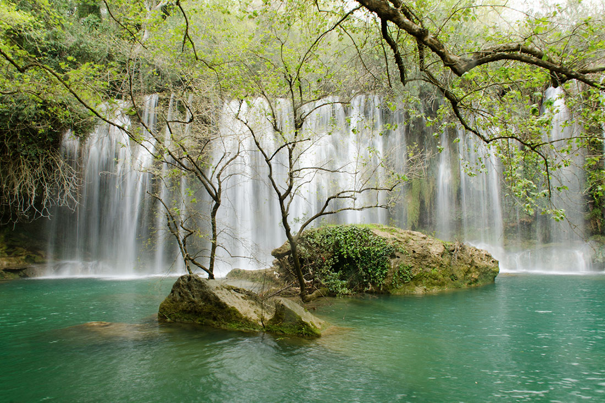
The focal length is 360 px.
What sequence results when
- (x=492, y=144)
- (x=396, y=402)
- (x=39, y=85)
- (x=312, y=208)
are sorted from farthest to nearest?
(x=312, y=208) → (x=39, y=85) → (x=492, y=144) → (x=396, y=402)

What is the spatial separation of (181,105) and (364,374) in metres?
16.6

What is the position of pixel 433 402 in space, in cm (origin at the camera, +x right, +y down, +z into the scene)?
(135, 208, 371)

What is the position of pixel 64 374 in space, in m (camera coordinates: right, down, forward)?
(-3.00, 2.18, 4.53)

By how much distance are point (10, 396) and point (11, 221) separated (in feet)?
53.0

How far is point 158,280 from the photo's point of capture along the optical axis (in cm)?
1430

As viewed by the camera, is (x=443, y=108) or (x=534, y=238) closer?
(x=443, y=108)

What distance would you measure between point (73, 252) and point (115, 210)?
9.71 ft

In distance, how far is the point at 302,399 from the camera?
154 inches

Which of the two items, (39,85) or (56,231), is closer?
(39,85)

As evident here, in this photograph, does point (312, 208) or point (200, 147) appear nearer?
point (200, 147)

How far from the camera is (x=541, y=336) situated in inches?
233

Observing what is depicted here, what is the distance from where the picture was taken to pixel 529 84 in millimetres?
4312

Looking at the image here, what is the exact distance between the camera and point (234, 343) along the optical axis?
18.6ft

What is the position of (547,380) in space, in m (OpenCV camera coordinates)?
(2.89, 2.11, 4.24)

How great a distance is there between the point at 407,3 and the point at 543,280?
1191 cm

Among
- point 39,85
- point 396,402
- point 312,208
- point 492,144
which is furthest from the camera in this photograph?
point 312,208

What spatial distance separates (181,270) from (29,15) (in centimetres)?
1145

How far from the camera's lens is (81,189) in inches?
683

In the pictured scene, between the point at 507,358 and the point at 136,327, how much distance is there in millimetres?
6183

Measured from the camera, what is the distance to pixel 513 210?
18.8 meters

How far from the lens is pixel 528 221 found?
18125 mm

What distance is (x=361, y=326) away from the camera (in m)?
6.65
